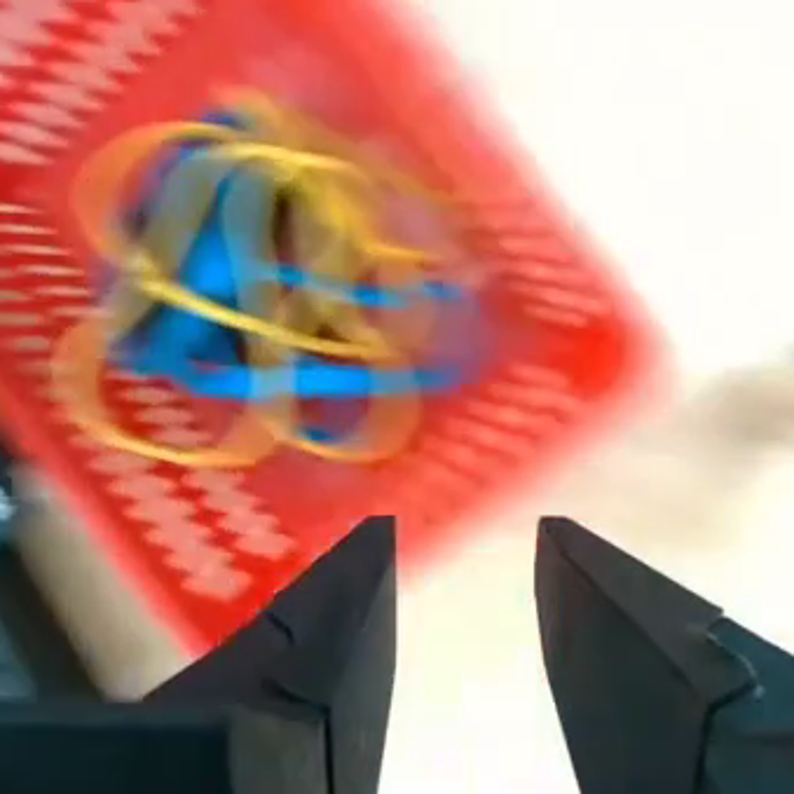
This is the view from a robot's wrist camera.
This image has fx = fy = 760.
[request] How far the fingers are from the red basket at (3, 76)? No need to be exact. Tell me briefly.
[reply] About 16 cm straight-line.
